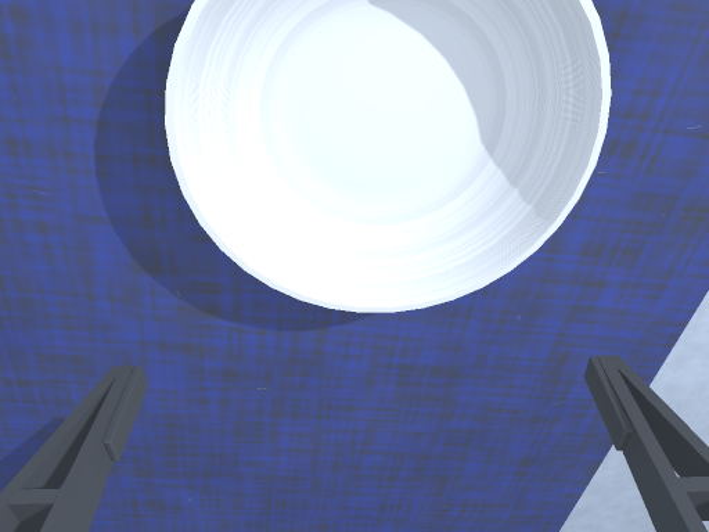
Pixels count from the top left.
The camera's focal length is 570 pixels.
So how far away from us is the bowl located at (385, 139) in this picture in inches? Round it. Return JSON.
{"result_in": 9}
The spot at pixel (708, 4) nearer to the lens than the spot at pixel (601, 449)? Return JSON.
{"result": true}
How far does the spot at pixel (24, 237) lie from the point of view of this shot in inches? Round it. Return JSON.
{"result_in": 10}
